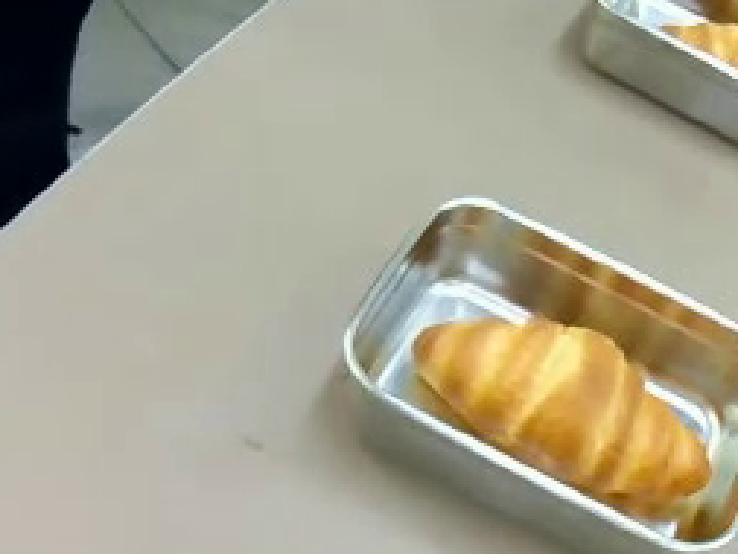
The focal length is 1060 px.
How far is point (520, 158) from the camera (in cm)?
60.3
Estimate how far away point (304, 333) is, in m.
0.499
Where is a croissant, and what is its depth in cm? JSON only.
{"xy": [541, 389], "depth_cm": 45.7}
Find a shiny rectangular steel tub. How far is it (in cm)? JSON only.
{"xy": [476, 263], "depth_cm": 50.7}
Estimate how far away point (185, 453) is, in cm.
44.7
